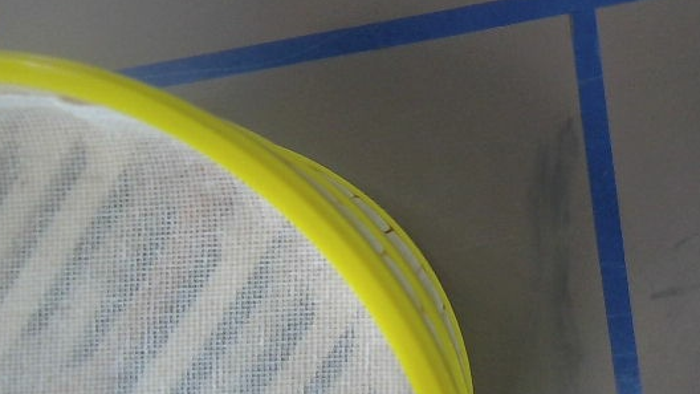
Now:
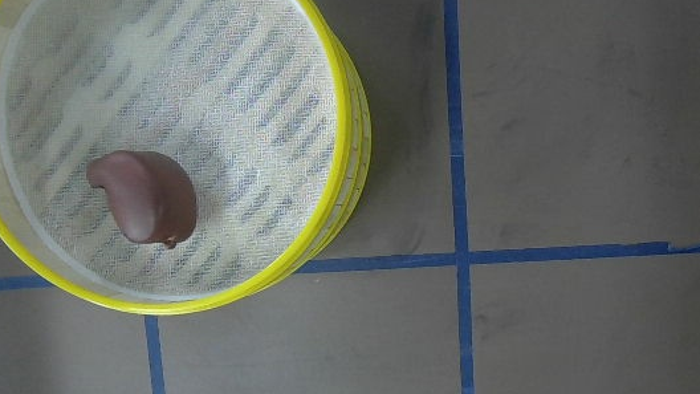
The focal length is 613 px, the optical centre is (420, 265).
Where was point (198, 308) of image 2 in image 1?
out of view
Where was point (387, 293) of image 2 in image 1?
out of view
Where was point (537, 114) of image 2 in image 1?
out of view
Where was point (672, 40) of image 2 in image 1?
out of view
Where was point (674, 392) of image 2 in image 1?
out of view
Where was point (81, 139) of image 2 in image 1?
out of view
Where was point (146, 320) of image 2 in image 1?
out of view
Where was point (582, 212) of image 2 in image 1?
out of view
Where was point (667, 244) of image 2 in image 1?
out of view
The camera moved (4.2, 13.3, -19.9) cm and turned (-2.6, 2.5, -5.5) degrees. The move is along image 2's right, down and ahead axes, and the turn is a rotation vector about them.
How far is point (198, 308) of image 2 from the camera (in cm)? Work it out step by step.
Match in image 1: out of view, so can't triangulate
Estimated depth ≈ 35.5 cm
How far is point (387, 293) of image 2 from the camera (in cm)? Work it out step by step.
Match in image 1: out of view, so can't triangulate
Estimated depth ≈ 46.8 cm
